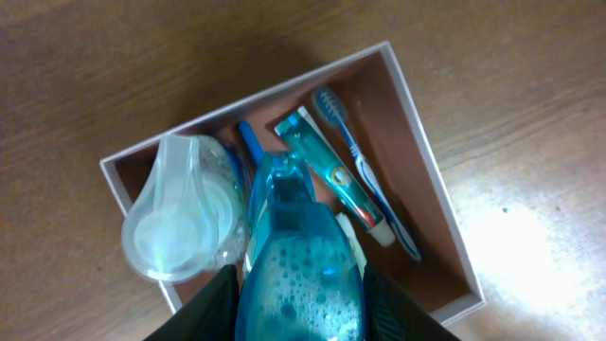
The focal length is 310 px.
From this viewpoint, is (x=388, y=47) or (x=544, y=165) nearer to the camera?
(x=388, y=47)

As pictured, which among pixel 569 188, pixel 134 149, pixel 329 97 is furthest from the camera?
pixel 569 188

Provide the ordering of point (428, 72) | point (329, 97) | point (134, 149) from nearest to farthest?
point (134, 149) < point (329, 97) < point (428, 72)

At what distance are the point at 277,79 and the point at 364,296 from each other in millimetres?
240

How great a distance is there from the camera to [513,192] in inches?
12.51

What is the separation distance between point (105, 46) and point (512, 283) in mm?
463

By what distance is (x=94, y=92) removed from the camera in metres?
0.271

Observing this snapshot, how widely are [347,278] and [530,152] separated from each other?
0.333 metres

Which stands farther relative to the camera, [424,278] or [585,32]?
[585,32]

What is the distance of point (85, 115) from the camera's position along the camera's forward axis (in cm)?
27.2

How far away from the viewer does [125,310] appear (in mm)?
284

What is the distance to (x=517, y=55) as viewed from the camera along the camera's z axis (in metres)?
0.309

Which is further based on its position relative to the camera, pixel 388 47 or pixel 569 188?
pixel 569 188

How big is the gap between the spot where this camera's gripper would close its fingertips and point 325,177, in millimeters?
191

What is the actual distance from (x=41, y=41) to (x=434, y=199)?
13.95 inches

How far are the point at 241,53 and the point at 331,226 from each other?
0.793 feet

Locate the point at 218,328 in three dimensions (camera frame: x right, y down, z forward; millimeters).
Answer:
(-20, 36, 70)

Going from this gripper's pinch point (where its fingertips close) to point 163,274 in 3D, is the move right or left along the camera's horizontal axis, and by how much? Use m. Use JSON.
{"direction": "left", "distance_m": 0.061}

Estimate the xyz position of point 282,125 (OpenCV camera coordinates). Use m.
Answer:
(-0.020, -0.041, 0.283)

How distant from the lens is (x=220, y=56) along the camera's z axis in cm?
28.0

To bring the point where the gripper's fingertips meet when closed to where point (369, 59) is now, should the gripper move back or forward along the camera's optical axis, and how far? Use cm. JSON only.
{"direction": "forward", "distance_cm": 13.1}

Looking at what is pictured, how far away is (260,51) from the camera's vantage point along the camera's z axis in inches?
11.16

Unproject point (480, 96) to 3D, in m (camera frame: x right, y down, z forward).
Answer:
(0.177, -0.075, 0.308)

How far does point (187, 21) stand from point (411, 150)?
0.226m

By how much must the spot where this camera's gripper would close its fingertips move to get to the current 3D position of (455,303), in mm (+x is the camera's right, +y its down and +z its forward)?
(115, 67, 135)

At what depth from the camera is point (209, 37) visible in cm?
27.8

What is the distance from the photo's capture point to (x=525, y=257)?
324mm
